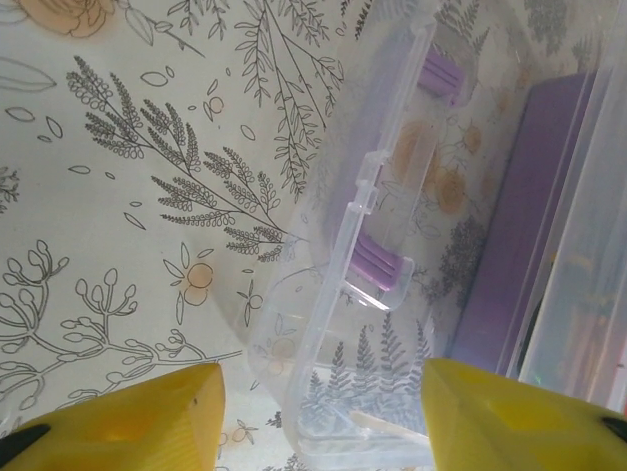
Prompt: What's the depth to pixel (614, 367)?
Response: ~13 cm

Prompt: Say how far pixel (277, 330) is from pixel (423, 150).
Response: ~13 cm

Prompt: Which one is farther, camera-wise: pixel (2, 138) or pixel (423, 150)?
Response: pixel (423, 150)

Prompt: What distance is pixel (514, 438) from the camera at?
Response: ~6 cm

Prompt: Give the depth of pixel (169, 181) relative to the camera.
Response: ~14 cm

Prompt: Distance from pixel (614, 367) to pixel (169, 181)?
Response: ~17 cm

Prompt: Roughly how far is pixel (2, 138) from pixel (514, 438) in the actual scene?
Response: ~15 cm

